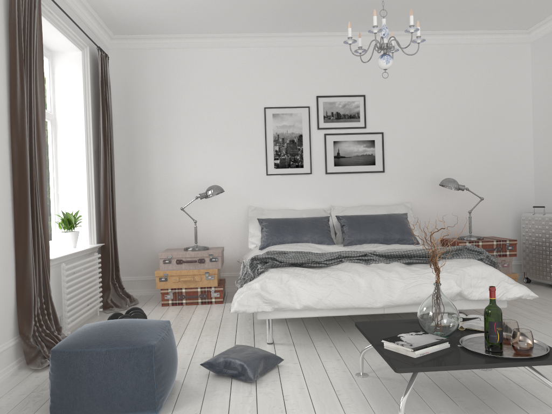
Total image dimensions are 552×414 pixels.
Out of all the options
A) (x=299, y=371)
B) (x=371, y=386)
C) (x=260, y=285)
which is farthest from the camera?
(x=260, y=285)

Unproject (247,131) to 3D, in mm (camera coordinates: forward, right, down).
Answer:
(5696, -344, -902)

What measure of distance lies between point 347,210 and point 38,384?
362 centimetres

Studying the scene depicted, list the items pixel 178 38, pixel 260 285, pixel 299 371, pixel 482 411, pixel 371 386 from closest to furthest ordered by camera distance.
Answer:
pixel 482 411, pixel 371 386, pixel 299 371, pixel 260 285, pixel 178 38

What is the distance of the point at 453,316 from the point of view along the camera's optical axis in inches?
95.2

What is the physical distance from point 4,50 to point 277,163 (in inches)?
125

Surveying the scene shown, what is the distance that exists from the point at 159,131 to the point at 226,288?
2016mm

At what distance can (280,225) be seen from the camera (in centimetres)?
517

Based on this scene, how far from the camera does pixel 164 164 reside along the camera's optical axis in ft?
18.5

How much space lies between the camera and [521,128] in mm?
5889

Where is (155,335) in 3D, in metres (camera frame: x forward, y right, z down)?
(2.51, -0.63, 0.67)

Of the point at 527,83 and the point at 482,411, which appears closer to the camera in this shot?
the point at 482,411

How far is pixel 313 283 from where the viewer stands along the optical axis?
3439 millimetres

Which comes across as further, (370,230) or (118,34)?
(118,34)

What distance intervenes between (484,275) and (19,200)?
3.32 metres

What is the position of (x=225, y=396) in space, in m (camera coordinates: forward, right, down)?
(2.61, -0.28, 1.03)

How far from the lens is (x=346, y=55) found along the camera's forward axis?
5.76m

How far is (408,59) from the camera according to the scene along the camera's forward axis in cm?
580

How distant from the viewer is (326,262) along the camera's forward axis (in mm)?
3895

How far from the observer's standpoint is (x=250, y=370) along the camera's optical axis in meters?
2.79

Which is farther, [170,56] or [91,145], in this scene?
[170,56]

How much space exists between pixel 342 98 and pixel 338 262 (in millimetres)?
2571

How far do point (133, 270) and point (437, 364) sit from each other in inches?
168
